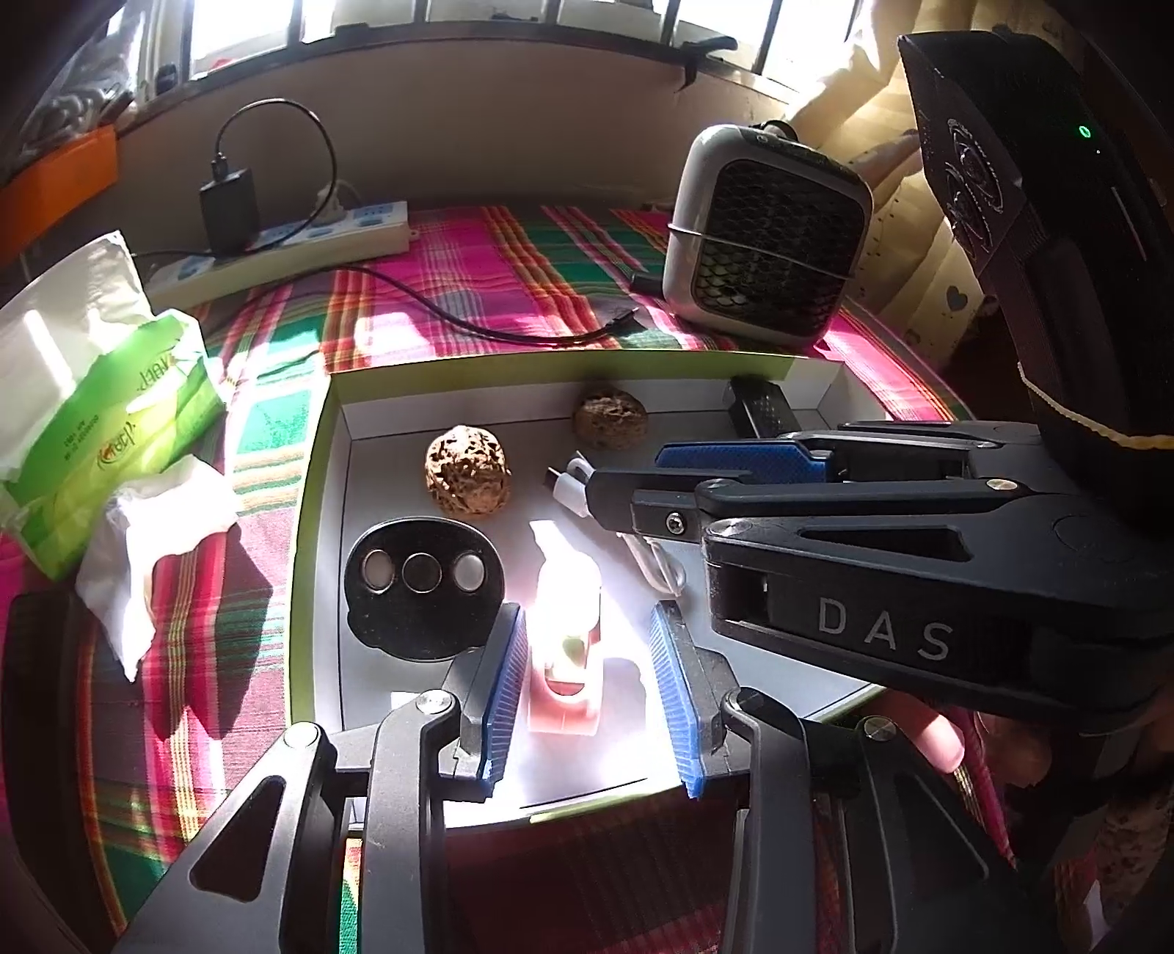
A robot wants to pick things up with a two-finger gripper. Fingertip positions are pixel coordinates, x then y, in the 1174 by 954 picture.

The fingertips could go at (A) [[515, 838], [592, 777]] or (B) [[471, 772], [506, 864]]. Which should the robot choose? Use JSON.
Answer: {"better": "B", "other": "too_narrow"}

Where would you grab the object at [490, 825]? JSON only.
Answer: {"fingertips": [[542, 762], [567, 853]]}

